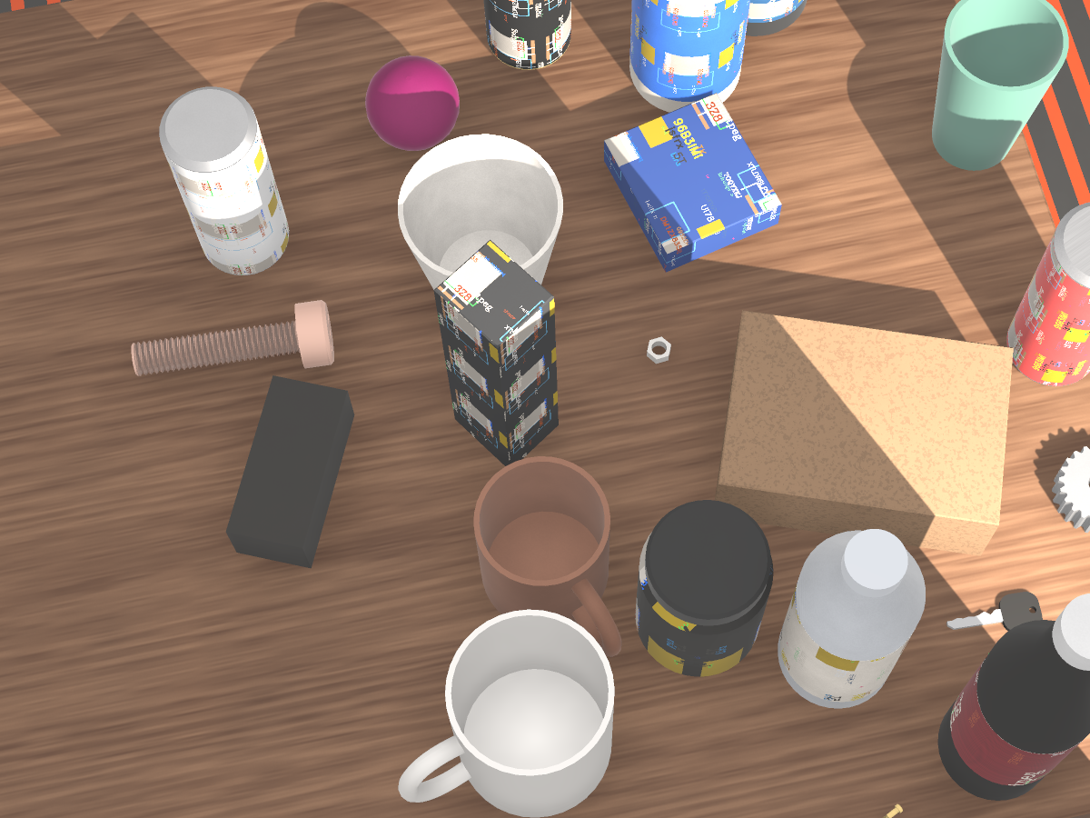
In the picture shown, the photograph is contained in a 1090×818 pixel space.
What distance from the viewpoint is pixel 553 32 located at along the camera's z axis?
119.7 centimetres

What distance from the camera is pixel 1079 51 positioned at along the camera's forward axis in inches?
83.85

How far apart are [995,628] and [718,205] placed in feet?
0.954

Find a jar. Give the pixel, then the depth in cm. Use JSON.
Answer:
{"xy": [703, 587], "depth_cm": 98.8}

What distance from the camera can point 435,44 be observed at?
4.067 ft

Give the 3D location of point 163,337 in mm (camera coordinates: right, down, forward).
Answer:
(-225, -42, 1167)

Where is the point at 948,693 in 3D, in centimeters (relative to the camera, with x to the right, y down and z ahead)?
(22.0, 15.5, 107.7)

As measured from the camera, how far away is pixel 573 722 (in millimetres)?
1071

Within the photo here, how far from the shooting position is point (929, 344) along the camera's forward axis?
1.096m

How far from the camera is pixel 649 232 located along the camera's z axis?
1171 millimetres

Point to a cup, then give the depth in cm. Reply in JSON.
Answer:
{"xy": [480, 204], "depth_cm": 116.4}

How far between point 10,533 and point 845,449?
18.57 inches

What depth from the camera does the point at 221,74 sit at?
48.61 inches

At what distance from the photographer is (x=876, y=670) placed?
100.7 centimetres

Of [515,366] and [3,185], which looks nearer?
[515,366]

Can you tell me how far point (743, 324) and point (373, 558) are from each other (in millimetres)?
246

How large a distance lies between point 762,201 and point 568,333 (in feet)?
0.454

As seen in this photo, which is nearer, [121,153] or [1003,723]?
[1003,723]

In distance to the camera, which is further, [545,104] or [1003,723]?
[545,104]
